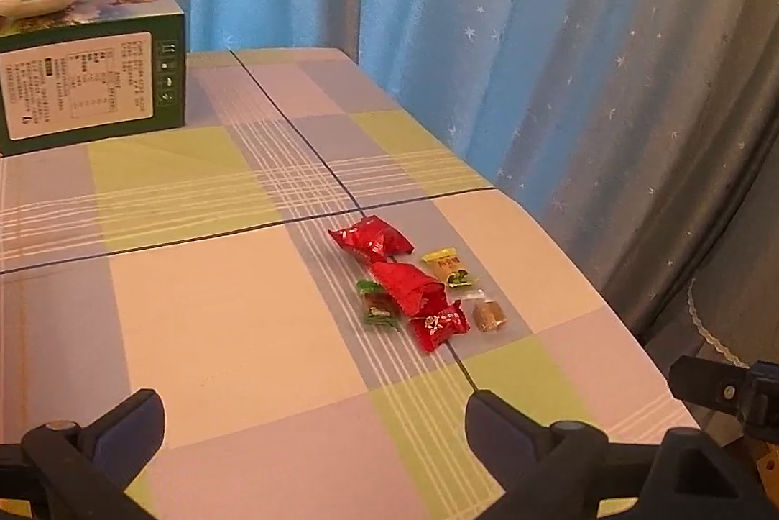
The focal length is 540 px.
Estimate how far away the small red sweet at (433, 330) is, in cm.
38.0
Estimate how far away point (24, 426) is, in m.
0.279
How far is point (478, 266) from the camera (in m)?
0.442
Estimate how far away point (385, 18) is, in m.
0.827
